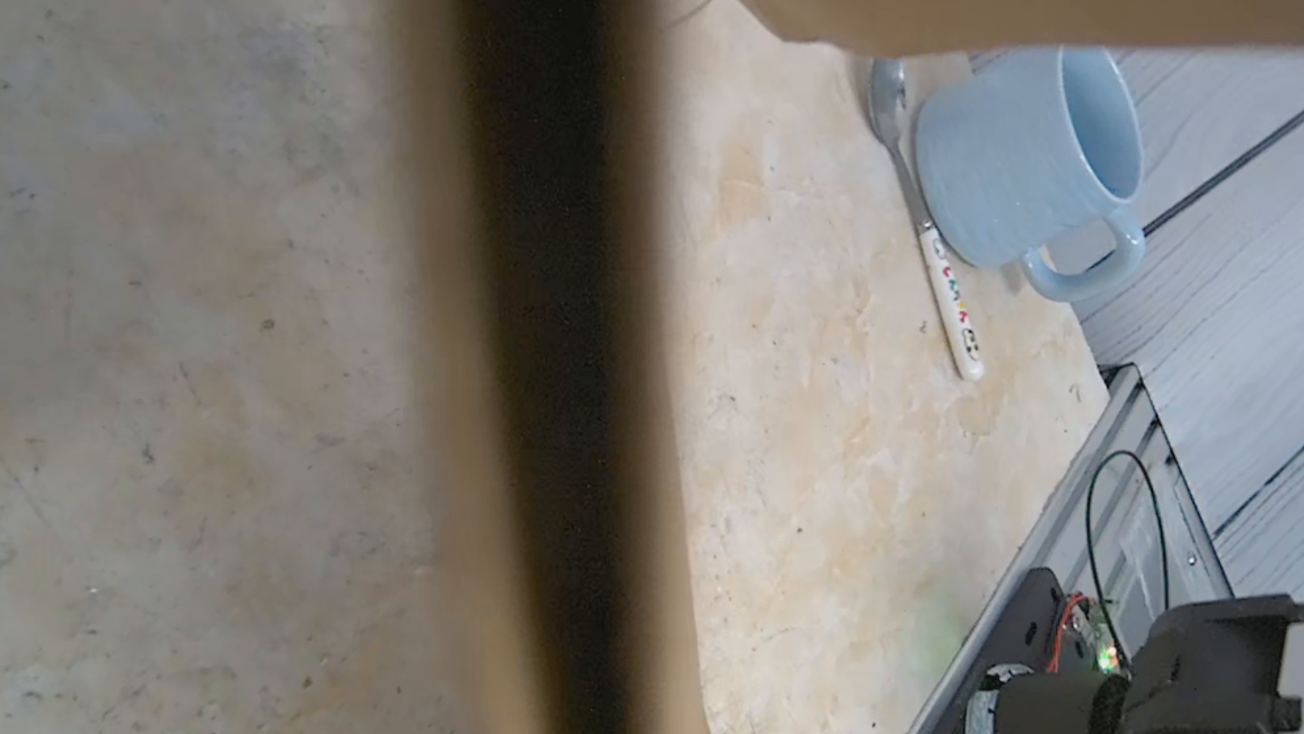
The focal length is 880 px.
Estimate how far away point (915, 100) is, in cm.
51.5
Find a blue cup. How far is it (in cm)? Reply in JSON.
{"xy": [1031, 137], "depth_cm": 45.8}
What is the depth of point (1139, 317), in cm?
64.0
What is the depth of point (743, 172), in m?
0.410
